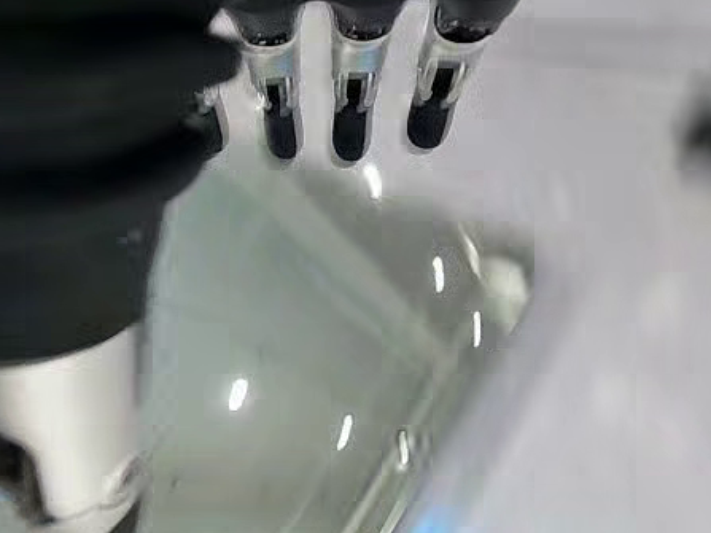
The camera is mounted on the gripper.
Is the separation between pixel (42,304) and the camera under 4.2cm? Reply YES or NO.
NO
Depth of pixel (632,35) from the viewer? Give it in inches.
22.3
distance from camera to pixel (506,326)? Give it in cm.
48.1
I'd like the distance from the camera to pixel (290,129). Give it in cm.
21.1
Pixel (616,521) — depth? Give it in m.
0.382
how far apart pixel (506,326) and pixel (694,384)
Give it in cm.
14.1
